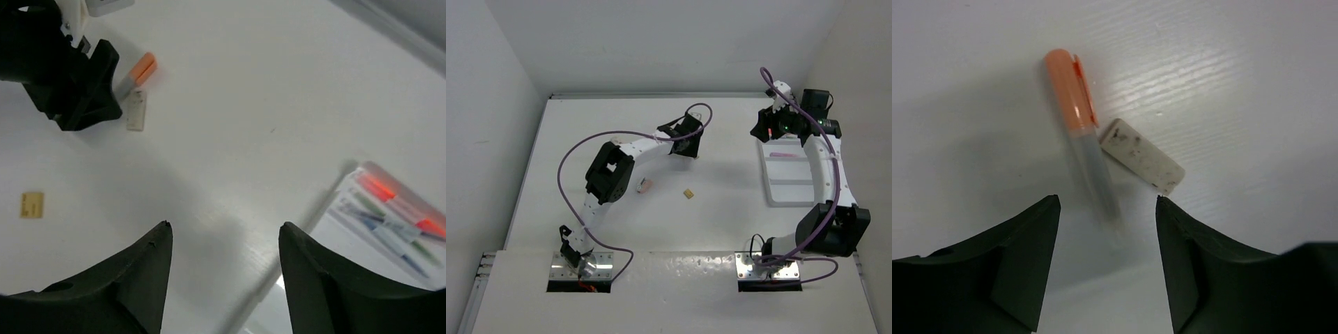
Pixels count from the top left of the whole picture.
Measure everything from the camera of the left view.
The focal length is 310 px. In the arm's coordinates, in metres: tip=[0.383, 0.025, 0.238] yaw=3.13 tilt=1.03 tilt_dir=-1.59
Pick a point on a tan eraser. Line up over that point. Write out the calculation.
Tan eraser: at (31, 205)
Spot straight below the gripper: (222, 234)
Error right in the image ≈ -0.241 m
Error up in the image ≈ 0.036 m
Image right, in the arm's axes = (cos(yaw), sin(yaw)) = (cos(3.13), sin(3.13)) = (-1.000, 0.012)
Image up, in the arm's axes = (-sin(yaw), cos(yaw)) = (-0.012, -1.000)
Move = error right * image right + error up * image up = -0.241 * (-1.000, 0.012) + 0.036 * (-0.012, -1.000) = (0.241, -0.039) m
Target = tip + move = (0.383, 0.025) + (0.241, -0.039) = (0.624, -0.014) m
Distance to move = sqrt(0.241^2 + (-0.039)^2) = 0.244 m
Lined up already (within 0.02 m)? 0.244 >= 0.02, so no
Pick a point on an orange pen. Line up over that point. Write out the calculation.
Orange pen: at (139, 71)
Spot straight below the gripper: (222, 234)
Error right in the image ≈ -0.111 m
Error up in the image ≈ 0.212 m
Image right, in the arm's axes = (cos(yaw), sin(yaw)) = (cos(3.13), sin(3.13)) = (-1.000, 0.012)
Image up, in the arm's axes = (-sin(yaw), cos(yaw)) = (-0.012, -1.000)
Move = error right * image right + error up * image up = -0.111 * (-1.000, 0.012) + 0.212 * (-0.012, -1.000) = (0.108, -0.213) m
Target = tip + move = (0.383, 0.025) + (0.108, -0.213) = (0.491, -0.188) m
Distance to move = sqrt(0.108^2 + (-0.213)^2) = 0.239 m
Lined up already (within 0.02 m)? 0.239 >= 0.02, so no
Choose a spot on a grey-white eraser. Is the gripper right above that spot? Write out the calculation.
Grey-white eraser: at (135, 110)
Spot straight below the gripper: (222, 234)
Error right in the image ≈ -0.116 m
Error up in the image ≈ 0.162 m
Image right, in the arm's axes = (cos(yaw), sin(yaw)) = (cos(3.13), sin(3.13)) = (-1.000, 0.012)
Image up, in the arm's axes = (-sin(yaw), cos(yaw)) = (-0.012, -1.000)
Move = error right * image right + error up * image up = -0.116 * (-1.000, 0.012) + 0.162 * (-0.012, -1.000) = (0.114, -0.163) m
Target = tip + move = (0.383, 0.025) + (0.114, -0.163) = (0.497, -0.138) m
Distance to move = sqrt(0.114^2 + (-0.163)^2) = 0.199 m
Lined up (within 0.02 m)? 0.199 >= 0.02, so no
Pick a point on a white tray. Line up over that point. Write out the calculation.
White tray: at (353, 247)
Spot straight below the gripper: (222, 234)
Error right in the image ≈ 0.168 m
Error up in the image ≈ -0.017 m
Image right, in the arm's axes = (cos(yaw), sin(yaw)) = (cos(3.13), sin(3.13)) = (-1.000, 0.012)
Image up, in the arm's axes = (-sin(yaw), cos(yaw)) = (-0.012, -1.000)
Move = error right * image right + error up * image up = 0.168 * (-1.000, 0.012) + (-0.017) * (-0.012, -1.000) = (-0.168, 0.019) m
Target = tip + move = (0.383, 0.025) + (-0.168, 0.019) = (0.215, 0.044) m
Distance to move = sqrt((-0.168)^2 + 0.019^2) = 0.169 m
Lined up already (within 0.02 m)? 0.169 >= 0.02, so no
